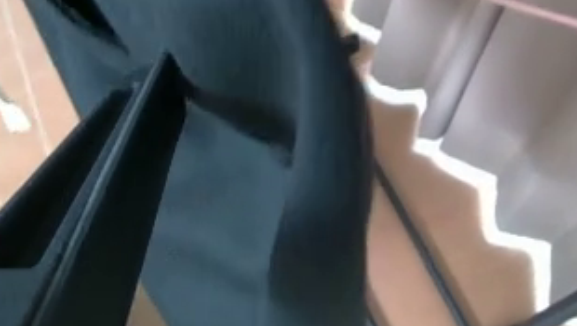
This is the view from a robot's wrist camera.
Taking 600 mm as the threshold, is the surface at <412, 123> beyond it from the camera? Yes.
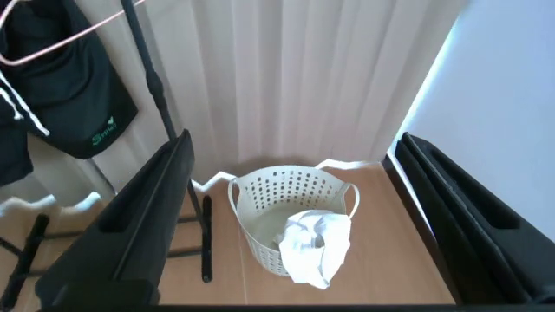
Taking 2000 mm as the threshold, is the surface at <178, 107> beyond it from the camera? No.
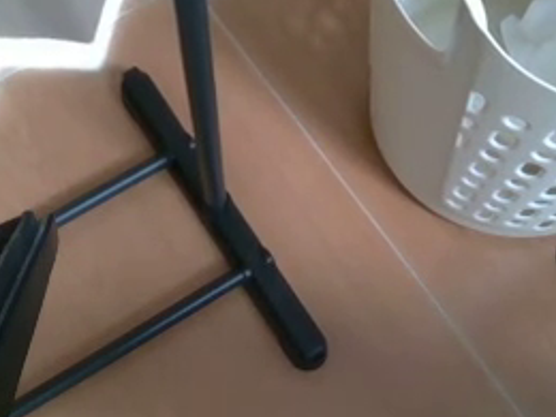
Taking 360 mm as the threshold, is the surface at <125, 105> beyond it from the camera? Yes.
